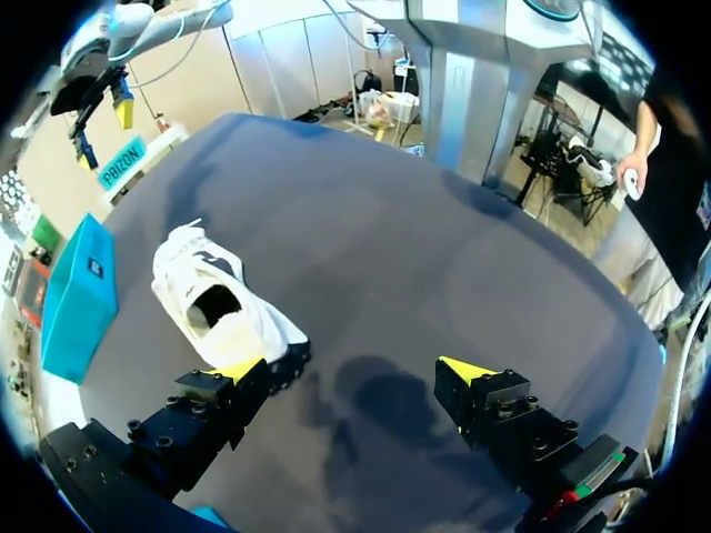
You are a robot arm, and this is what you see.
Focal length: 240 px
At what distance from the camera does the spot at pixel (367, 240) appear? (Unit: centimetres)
30.9
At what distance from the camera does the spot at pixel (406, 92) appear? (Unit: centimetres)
188.5
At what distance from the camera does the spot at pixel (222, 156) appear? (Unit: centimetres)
50.5
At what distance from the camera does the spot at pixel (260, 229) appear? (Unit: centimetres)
34.2
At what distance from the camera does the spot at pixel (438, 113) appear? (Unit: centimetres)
54.5
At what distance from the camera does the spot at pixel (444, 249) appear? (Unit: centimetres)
29.0
